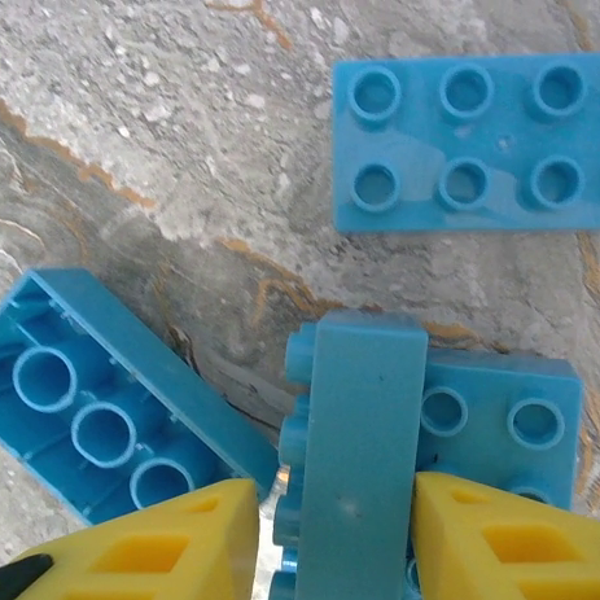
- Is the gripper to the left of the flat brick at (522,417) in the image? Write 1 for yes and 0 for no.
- 1
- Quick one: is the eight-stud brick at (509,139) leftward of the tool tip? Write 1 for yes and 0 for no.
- 0
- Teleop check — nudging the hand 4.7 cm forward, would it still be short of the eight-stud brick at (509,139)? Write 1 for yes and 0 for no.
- 0
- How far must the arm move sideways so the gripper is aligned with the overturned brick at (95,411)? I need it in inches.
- 1.9 in left
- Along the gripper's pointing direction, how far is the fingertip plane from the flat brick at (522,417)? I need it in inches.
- roughly 0.3 in
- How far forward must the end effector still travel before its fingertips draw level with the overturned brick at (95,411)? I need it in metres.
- roughly 0.012 m
